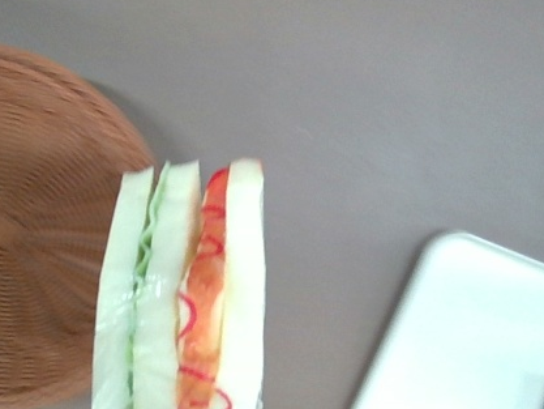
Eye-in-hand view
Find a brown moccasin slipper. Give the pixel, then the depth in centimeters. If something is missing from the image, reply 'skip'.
skip

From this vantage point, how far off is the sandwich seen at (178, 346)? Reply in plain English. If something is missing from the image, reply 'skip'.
Relative to the camera, the sandwich seen at (178, 346) sits at a depth of 11.7 centimetres.

